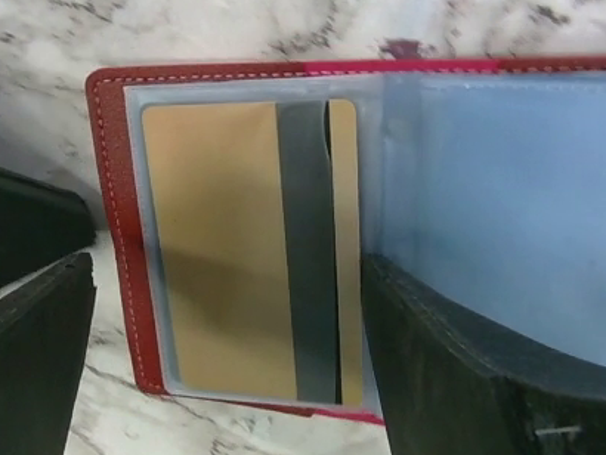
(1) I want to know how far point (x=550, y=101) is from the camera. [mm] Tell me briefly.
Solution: Point (x=550, y=101) lies at roughly 134 millimeters from the camera.
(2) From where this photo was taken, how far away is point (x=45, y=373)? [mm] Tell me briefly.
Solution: The distance from the camera to point (x=45, y=373) is 112 millimeters.
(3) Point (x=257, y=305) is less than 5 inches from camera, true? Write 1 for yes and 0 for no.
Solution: 0
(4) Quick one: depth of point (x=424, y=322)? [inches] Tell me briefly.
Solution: Point (x=424, y=322) has a depth from the camera of 4.0 inches.
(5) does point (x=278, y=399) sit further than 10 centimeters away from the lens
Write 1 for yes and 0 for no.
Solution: 1
